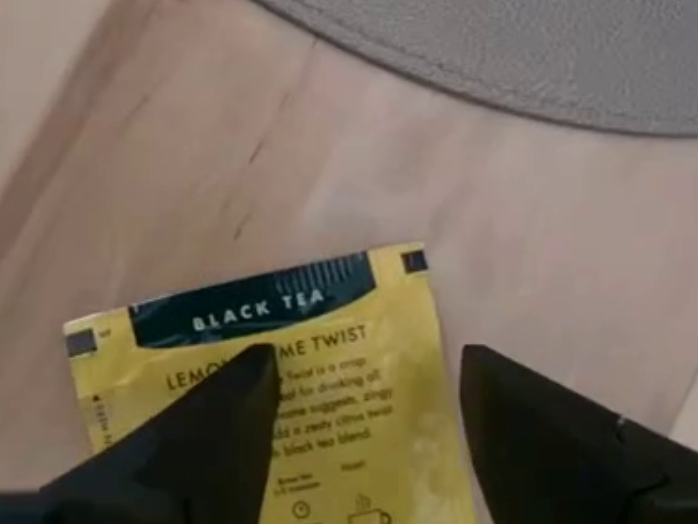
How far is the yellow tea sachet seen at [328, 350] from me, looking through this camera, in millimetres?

The camera is 98 millimetres from the yellow tea sachet seen at [328, 350].

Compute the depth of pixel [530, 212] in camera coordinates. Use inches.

About 4.2 inches.

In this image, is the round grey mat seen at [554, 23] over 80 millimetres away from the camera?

Yes

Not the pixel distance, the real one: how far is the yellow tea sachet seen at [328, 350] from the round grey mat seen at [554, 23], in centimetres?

Estimated: 6.6 centimetres.

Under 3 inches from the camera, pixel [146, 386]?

No

